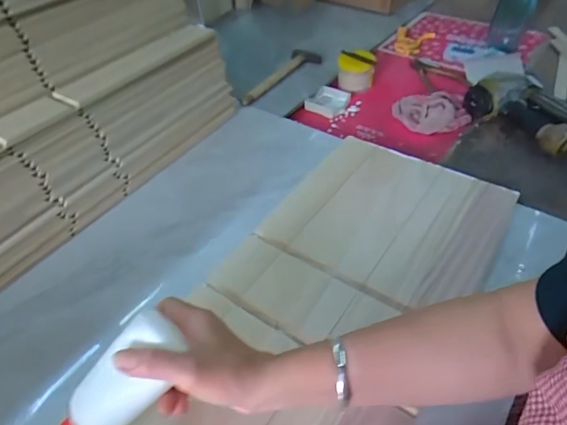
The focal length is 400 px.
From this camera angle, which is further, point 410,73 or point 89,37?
point 410,73

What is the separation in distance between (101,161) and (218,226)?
198 mm

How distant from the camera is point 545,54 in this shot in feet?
3.045

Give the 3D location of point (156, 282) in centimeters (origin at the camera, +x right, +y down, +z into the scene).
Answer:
(-16.7, 9.2, 52.7)

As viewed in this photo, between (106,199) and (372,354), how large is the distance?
470 millimetres

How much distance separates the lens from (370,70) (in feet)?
2.816

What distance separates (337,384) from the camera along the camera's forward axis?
33.9 centimetres

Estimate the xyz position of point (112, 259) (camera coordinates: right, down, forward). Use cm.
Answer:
(-23.0, 6.3, 53.7)

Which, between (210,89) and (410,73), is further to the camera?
(410,73)

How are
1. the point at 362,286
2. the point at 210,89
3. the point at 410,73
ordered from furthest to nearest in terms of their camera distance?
1. the point at 410,73
2. the point at 210,89
3. the point at 362,286

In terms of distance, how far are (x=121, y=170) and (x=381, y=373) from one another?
48.4 cm

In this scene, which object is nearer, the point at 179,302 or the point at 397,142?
the point at 179,302

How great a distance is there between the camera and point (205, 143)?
0.739 m

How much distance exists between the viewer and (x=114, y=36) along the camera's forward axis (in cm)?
61.3

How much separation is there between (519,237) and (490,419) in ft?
0.825

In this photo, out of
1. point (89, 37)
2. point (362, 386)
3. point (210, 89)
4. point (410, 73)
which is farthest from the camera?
point (410, 73)

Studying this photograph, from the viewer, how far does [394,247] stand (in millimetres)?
536

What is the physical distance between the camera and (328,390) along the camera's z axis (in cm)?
33.8

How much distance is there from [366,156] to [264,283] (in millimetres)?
296

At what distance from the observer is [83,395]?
0.317 meters

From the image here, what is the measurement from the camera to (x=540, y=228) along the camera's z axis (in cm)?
54.4

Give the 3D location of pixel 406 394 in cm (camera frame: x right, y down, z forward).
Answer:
(10.4, 15.3, 33.7)

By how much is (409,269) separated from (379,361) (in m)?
0.202
